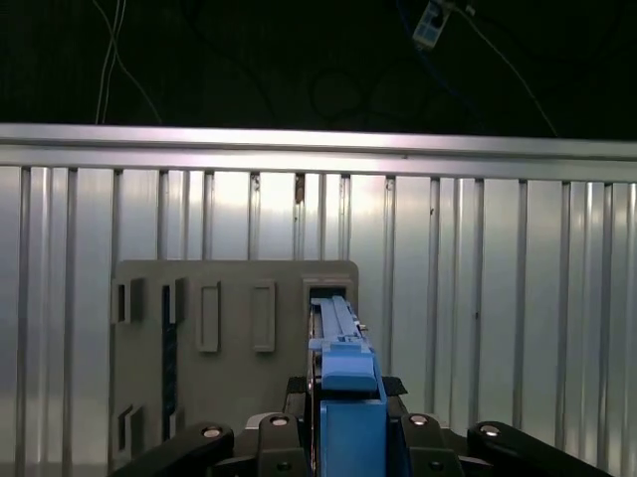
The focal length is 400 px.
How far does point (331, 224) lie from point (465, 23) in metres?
1.12

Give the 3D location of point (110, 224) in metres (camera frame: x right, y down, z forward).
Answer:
(-0.180, -0.017, 0.345)

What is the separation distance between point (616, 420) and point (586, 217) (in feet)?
0.61

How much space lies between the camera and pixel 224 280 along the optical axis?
337 mm

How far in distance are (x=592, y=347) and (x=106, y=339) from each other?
1.430ft

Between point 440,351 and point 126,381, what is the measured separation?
0.903ft

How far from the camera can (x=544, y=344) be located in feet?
1.16

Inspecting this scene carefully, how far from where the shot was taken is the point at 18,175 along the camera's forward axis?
34.3cm

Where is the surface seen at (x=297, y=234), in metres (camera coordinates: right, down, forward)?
(-0.017, -0.008, 0.353)

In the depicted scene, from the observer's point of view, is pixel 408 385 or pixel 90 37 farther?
pixel 90 37

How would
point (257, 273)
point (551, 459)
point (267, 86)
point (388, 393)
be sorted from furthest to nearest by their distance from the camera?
point (267, 86) → point (257, 273) → point (388, 393) → point (551, 459)

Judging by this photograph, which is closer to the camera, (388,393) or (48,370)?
(388,393)

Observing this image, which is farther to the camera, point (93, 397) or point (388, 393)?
point (93, 397)

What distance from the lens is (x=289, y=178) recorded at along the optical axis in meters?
0.35

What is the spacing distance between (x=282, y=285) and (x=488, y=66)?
114.5 centimetres

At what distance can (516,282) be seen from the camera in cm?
35.4

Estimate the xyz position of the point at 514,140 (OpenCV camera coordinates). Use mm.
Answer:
(177, -92, 350)

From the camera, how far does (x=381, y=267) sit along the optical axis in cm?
35.1

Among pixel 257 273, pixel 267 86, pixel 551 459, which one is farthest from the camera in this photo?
pixel 267 86

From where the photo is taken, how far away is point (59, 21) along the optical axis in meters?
1.15

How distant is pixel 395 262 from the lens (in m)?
0.35

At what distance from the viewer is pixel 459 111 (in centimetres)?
116.3

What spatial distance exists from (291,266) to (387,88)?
0.98 m
